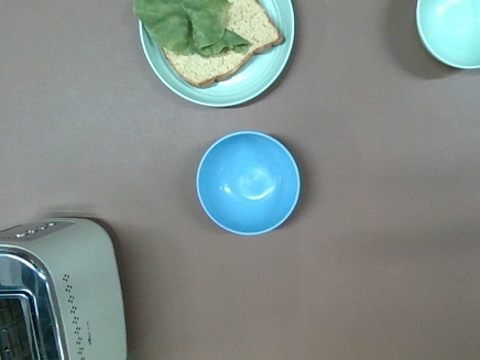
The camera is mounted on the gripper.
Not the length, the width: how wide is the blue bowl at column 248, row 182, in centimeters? 13.7 cm
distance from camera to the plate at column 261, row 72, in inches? 22.4 in
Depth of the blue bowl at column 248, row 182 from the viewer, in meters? 0.600 m
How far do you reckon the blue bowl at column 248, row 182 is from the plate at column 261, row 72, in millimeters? 149 mm
